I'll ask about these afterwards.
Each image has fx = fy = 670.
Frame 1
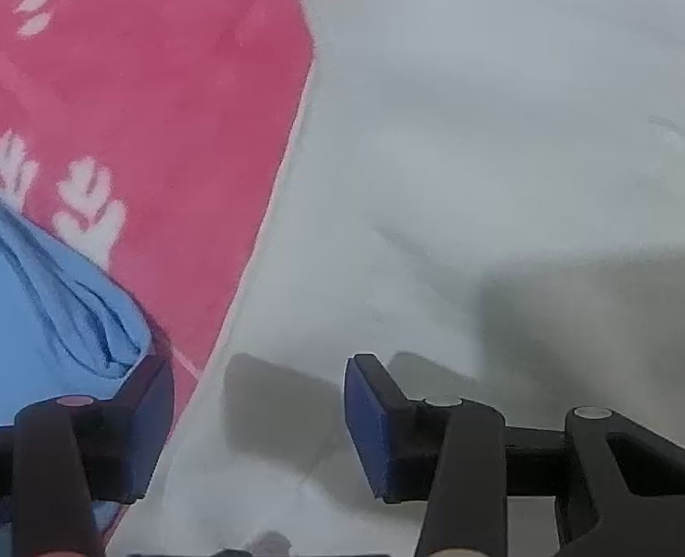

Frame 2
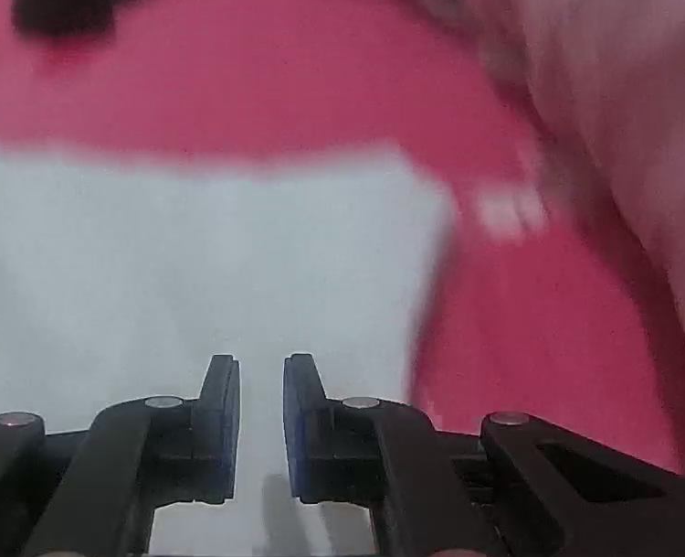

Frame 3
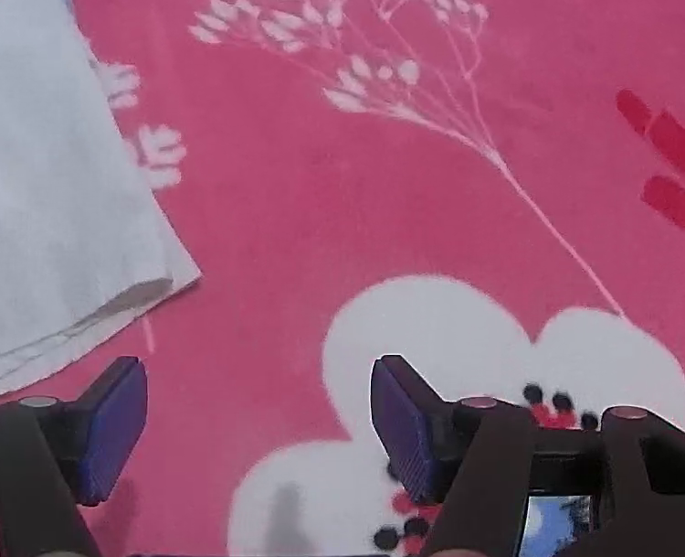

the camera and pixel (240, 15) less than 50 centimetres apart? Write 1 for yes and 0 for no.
1
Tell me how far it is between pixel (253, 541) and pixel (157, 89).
My estimate is 22.6 centimetres.
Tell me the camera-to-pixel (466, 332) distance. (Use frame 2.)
Close to 26.1 centimetres.
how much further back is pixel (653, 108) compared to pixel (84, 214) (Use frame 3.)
16.7 centimetres more distance.
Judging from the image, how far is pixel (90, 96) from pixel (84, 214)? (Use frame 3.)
5.4 centimetres or so.
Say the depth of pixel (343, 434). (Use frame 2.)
Close to 9.7 centimetres.
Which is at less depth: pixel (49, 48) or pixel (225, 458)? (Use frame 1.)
Pixel (225, 458) is nearer the lens.
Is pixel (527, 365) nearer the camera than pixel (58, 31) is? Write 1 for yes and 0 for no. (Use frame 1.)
1
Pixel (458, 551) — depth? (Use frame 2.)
The camera is 6.4 centimetres from pixel (458, 551).
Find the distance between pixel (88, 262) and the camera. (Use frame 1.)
I'd estimate 23.8 centimetres.
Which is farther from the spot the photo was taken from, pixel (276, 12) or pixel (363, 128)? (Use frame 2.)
Pixel (276, 12) is further.
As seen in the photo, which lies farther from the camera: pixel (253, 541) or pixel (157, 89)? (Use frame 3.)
I think pixel (157, 89).
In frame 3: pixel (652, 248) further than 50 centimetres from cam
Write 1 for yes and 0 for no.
0
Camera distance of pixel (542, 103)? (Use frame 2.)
Its depth is about 29.1 centimetres.
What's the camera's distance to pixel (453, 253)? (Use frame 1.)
About 18.2 centimetres.
